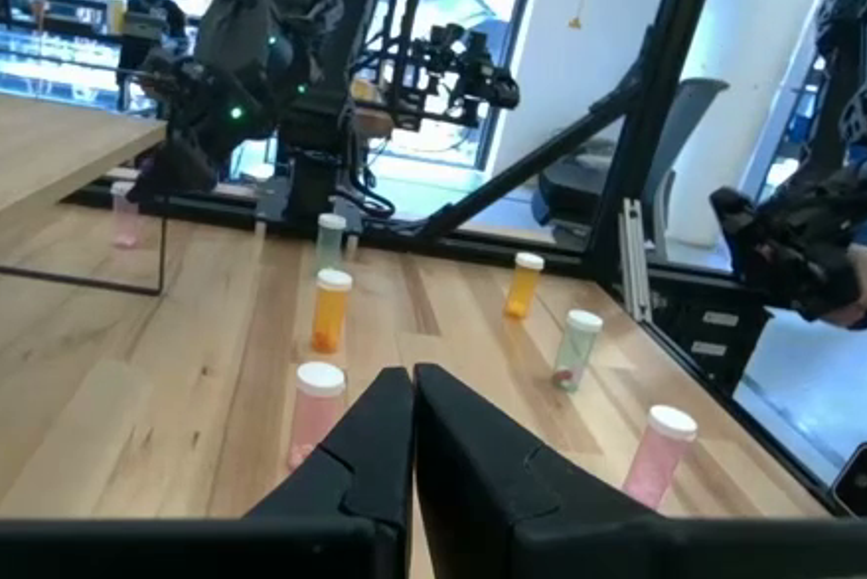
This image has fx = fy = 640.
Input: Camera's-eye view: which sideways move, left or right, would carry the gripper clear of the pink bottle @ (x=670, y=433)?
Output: left
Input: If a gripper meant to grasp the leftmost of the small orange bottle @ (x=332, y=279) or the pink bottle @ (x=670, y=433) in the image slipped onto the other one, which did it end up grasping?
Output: the pink bottle
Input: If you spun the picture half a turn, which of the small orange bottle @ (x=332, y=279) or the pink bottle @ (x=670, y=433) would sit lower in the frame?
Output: the small orange bottle
